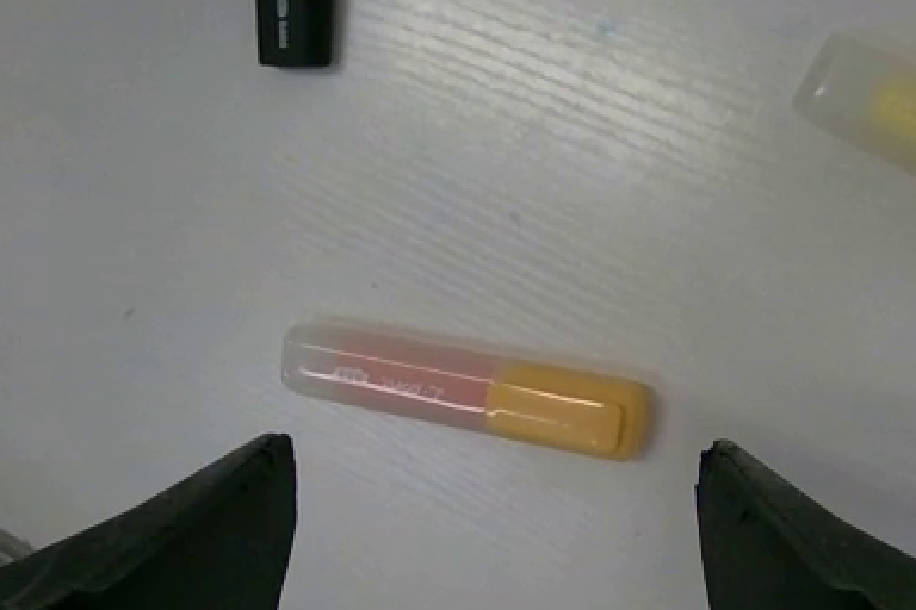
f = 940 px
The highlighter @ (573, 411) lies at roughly 11 in from the camera.
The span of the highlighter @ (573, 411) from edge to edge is 1 in.
